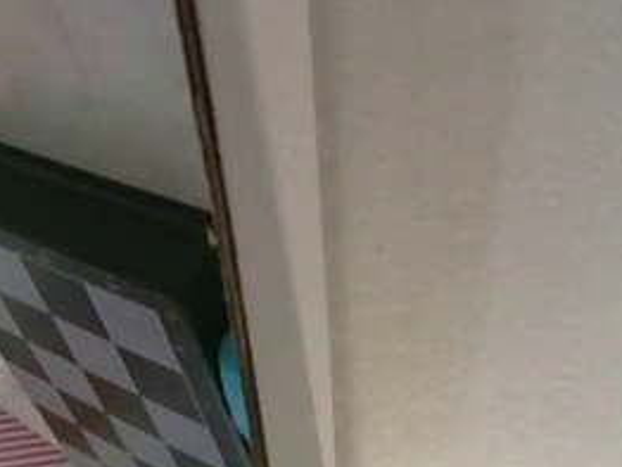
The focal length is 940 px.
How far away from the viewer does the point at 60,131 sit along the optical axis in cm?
39.4

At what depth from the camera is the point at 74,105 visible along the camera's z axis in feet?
1.22

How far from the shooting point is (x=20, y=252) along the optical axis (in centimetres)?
39.7

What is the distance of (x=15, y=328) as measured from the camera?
0.47 metres

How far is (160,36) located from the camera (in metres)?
0.31

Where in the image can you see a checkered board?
[96, 368]

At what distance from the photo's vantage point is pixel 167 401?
42.2 cm

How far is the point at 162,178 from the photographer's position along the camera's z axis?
373mm
